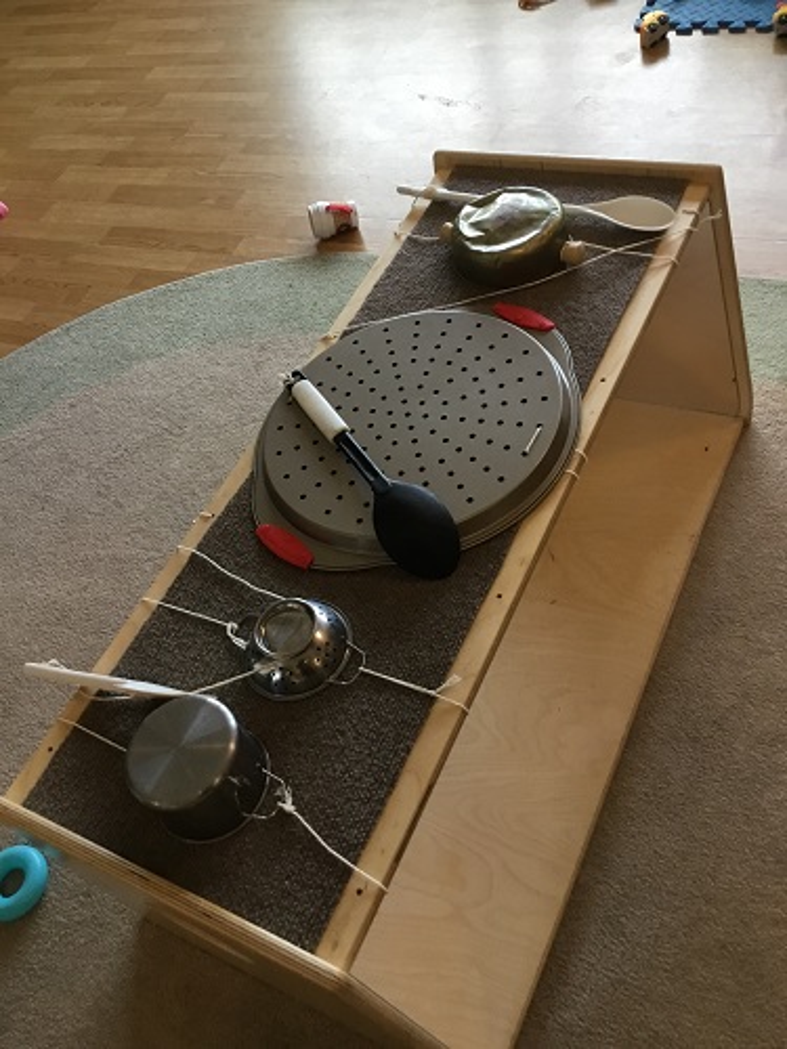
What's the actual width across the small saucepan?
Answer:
~0.11m
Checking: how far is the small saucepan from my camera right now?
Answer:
~1.40m
